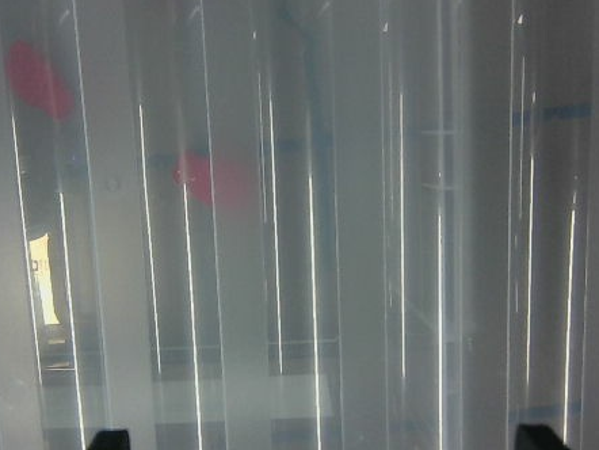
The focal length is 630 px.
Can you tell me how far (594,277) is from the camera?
1.063 ft

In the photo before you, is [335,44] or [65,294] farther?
[65,294]

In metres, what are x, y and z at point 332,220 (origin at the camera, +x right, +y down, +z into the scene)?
(0.017, -0.002, 0.320)

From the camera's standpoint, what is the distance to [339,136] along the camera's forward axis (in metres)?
0.312

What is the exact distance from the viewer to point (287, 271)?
0.325 meters

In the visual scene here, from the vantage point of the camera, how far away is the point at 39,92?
12.06 inches

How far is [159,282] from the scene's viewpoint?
32.5 centimetres

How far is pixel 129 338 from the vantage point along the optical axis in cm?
33.0

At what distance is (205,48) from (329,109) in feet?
0.223

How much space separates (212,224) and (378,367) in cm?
11.6

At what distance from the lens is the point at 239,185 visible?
31.6cm

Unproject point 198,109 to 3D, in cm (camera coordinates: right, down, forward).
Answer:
(-5.0, -5.8, 30.8)

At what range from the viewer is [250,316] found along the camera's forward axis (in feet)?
1.079

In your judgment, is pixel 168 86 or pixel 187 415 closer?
pixel 168 86

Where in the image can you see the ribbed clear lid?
[270,229]

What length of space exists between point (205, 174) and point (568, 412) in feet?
0.746

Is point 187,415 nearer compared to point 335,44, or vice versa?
point 335,44

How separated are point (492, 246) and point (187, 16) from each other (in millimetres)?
190
